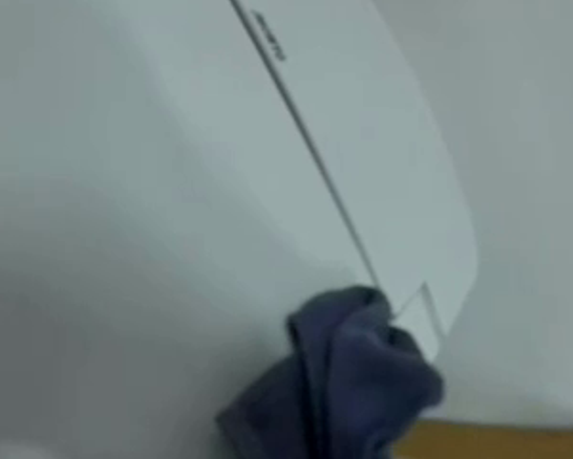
1. How much further away from here is pixel (488, 335) than pixel (247, 188)?
Estimated 25 centimeters.
2. Of pixel (495, 148) and pixel (434, 314), which one is farther from the camera?
Pixel (495, 148) is further away.
3. How far is pixel (417, 67) from me, looking through this camera?
It's about 37 centimeters away.
4. Depth ordering question: pixel (415, 241) in front of pixel (306, 155) relative to the camera? (yes/no)
No
5. what's the real distance pixel (306, 155) to pixel (417, 67)
I get 34 centimeters.
6. Determine the distance from pixel (247, 188) to pixel (495, 148).
Best guess: 36 centimeters.
